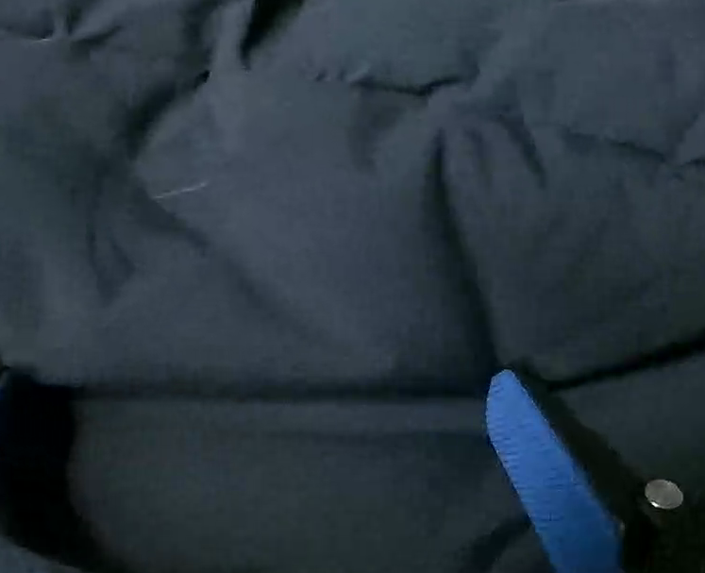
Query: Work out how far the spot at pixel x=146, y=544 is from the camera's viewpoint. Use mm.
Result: 100
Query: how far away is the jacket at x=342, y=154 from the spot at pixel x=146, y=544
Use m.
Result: 0.085
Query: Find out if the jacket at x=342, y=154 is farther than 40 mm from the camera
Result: yes
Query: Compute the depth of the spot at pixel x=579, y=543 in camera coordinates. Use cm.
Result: 7.7
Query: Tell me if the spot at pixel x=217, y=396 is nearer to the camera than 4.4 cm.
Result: no
